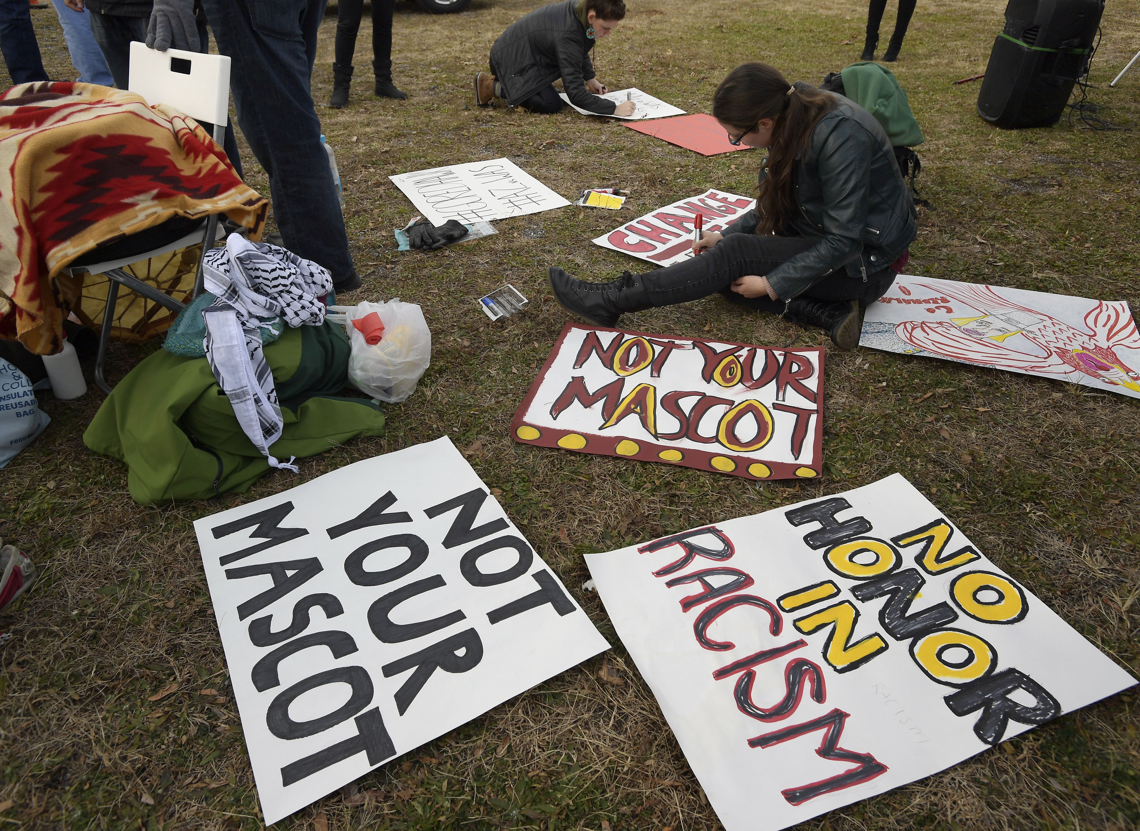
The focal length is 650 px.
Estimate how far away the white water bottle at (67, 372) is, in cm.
218.8
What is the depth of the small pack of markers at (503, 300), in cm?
269.5
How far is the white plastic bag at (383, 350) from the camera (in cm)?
218.8
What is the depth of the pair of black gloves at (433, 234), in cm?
313.3
